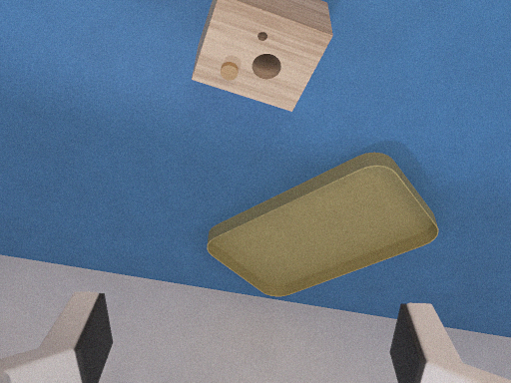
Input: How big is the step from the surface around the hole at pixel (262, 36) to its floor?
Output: 1.4 centimetres
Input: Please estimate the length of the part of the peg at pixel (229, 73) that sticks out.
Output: 0.6 centimetres
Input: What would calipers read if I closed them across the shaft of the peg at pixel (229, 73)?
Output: 1.6 centimetres
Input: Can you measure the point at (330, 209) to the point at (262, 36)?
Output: 32.2 centimetres
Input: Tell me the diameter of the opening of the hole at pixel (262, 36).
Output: 0.9 centimetres
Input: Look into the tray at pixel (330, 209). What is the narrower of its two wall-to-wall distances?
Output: 19.2 centimetres
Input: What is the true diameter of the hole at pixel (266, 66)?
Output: 2.7 centimetres
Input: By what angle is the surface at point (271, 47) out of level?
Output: 0 degrees
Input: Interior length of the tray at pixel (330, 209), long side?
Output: 30.3 centimetres
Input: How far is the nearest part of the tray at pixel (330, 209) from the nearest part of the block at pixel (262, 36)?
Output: 15.0 centimetres
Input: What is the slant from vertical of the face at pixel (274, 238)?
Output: 90 degrees
